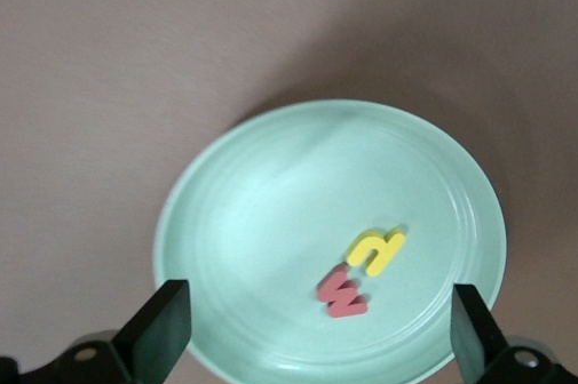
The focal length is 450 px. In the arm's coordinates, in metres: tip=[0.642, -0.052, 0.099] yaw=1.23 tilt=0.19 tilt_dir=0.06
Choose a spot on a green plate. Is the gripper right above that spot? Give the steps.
Green plate: pixel (269, 208)
Where the gripper would land: (319, 199)
Error right in the picture ~ -0.029 m
Error up in the picture ~ -0.004 m
Picture right, in the arm's axes = (cos(yaw), sin(yaw)) = (cos(1.23), sin(1.23)) = (0.334, 0.942)
Picture up, in the arm's axes = (-sin(yaw), cos(yaw)) = (-0.942, 0.334)
Move = error right * picture right + error up * picture up = -0.029 * (0.334, 0.942) + (-0.004) * (-0.942, 0.334) = (-0.006, -0.029) m
Target = tip + move = (0.642, -0.052) + (-0.006, -0.029) = (0.636, -0.081) m
Length of the move = sqrt((-0.006)**2 + (-0.029)**2) = 0.030 m
Lined up (within 0.02 m)? 0.030 >= 0.02, so no
